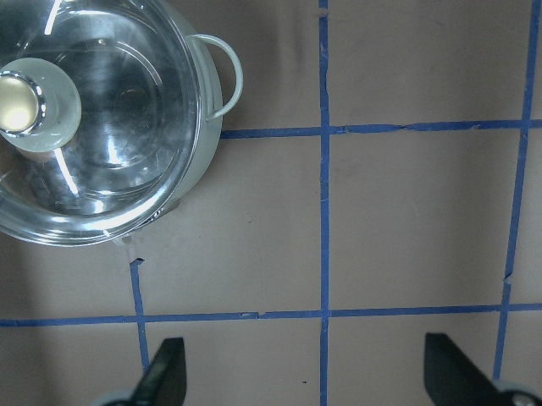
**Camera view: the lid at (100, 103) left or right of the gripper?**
left

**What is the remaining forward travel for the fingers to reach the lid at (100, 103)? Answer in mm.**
282 mm

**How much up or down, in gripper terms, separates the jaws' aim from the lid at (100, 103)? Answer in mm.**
135 mm up

